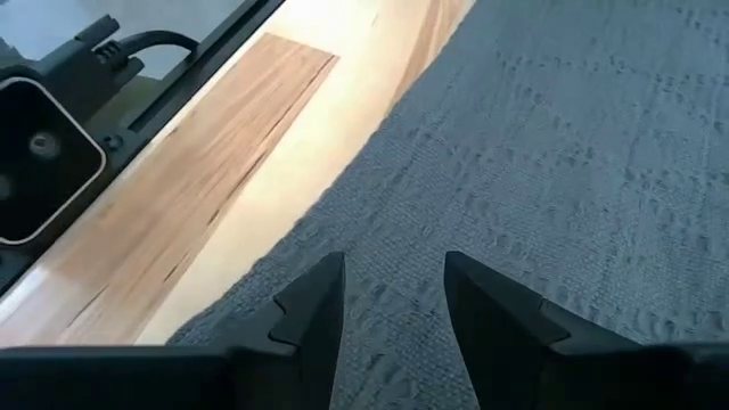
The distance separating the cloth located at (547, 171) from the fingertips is 0.10 m.
